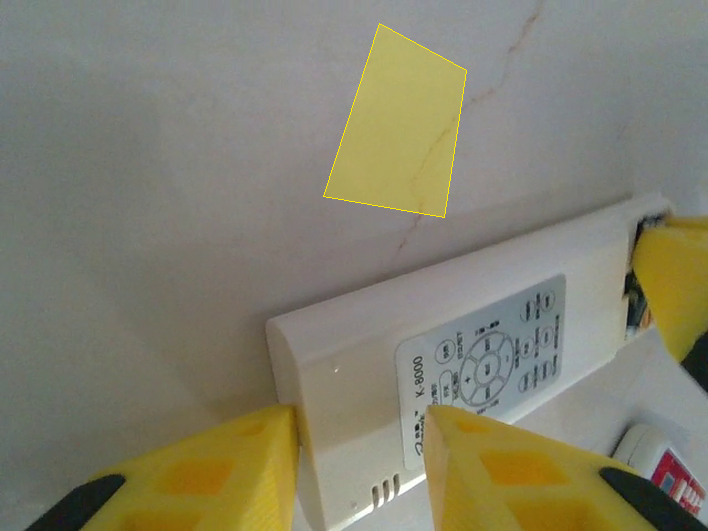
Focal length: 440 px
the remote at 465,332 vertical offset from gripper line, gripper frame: Up by 1.2 centimeters.
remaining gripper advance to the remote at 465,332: 1.8 centimeters.
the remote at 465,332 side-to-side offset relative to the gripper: Right by 2.5 centimeters.
